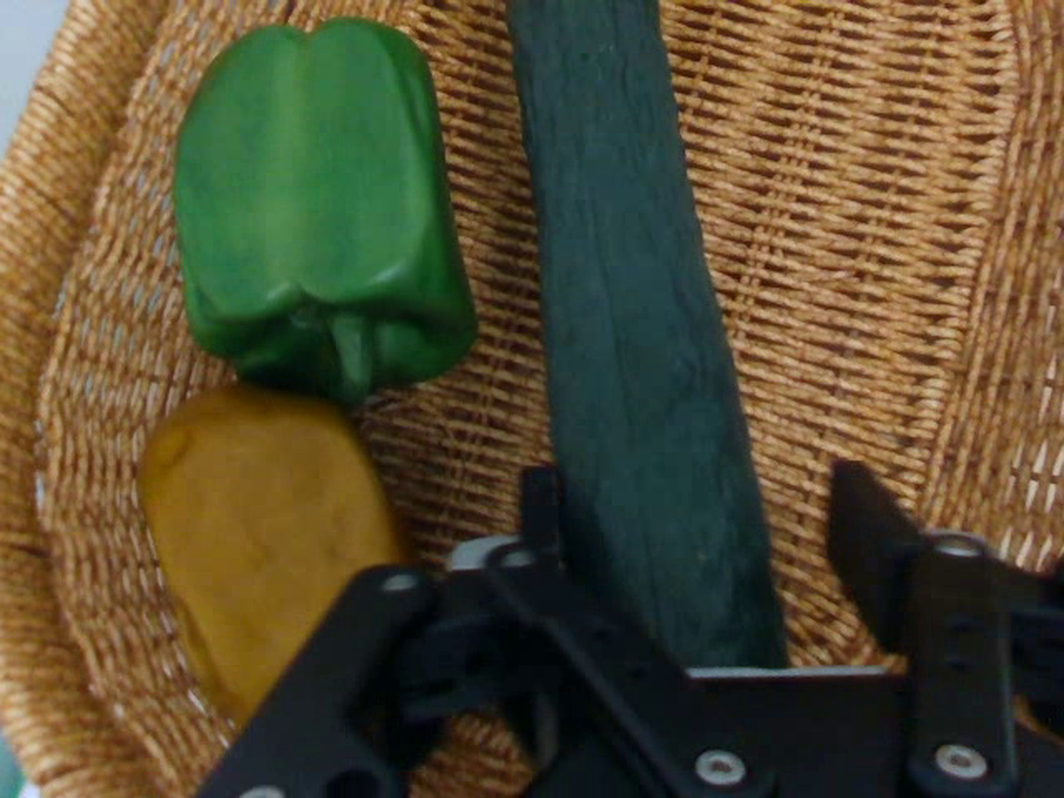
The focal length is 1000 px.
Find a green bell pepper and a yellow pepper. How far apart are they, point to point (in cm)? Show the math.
Green bell pepper: pixel (315, 198), depth ≈ 21.9 cm
Yellow pepper: pixel (258, 526), depth ≈ 21.6 cm
Offset across the image ≈ 7.2 cm
Depth offset = 21.9 - 21.6 = 0.3 cm
Total distance = √(offset across the image² + depth offset²) = √(7.2² + 0.3²) = 7.2 cm
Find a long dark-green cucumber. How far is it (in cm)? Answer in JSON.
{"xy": [642, 364], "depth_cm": 17.8}
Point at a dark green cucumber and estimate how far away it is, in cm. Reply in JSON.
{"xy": [642, 315], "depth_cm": 18.2}
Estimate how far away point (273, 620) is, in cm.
21.0
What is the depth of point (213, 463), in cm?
22.1
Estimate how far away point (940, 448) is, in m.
0.246
